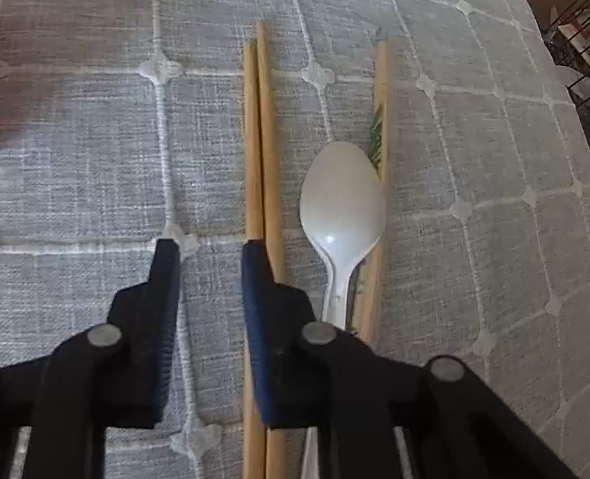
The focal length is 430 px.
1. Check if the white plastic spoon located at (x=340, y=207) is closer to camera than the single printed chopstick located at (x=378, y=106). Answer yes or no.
yes
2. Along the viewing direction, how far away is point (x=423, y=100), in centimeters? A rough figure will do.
22 cm
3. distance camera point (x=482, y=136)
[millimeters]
232 mm
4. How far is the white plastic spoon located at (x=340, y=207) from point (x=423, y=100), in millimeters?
96 mm
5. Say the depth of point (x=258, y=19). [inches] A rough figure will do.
7 in
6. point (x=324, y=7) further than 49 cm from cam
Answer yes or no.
no
